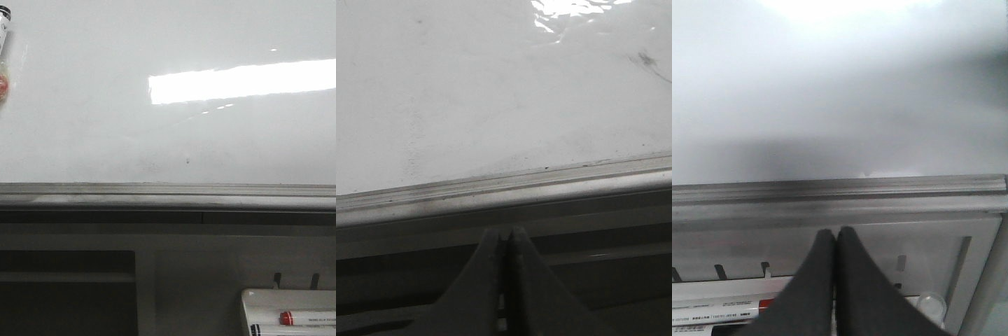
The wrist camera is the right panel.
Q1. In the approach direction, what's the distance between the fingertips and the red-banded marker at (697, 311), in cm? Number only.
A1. 13.9

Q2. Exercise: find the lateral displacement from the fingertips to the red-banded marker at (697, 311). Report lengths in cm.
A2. 12.3 to the left

